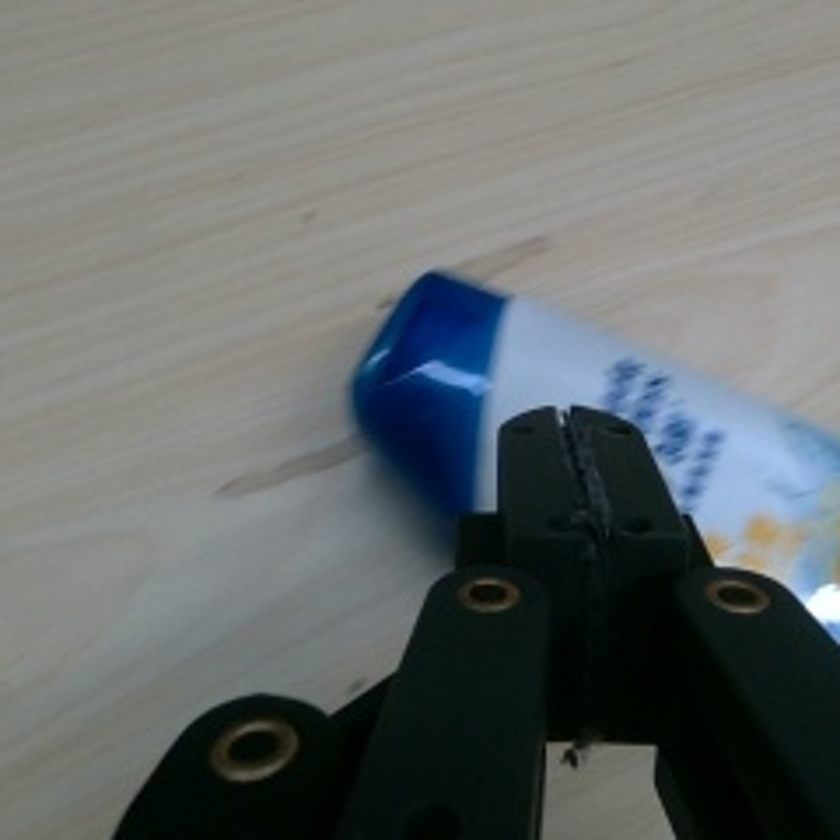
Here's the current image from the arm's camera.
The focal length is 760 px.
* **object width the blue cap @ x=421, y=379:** 1.0 inches
